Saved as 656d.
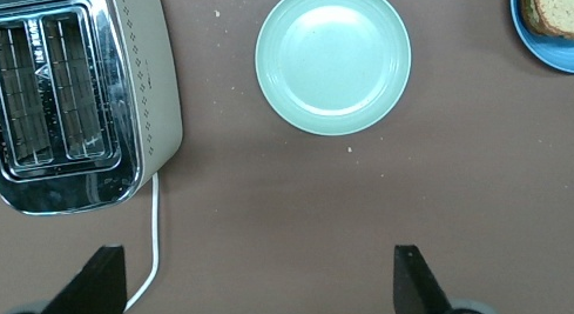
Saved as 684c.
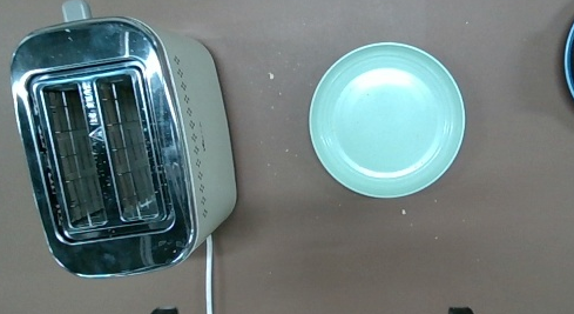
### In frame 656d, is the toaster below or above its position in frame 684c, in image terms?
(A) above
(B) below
A

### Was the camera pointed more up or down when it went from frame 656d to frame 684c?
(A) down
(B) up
B

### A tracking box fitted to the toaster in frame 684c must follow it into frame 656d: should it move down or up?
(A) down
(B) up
B

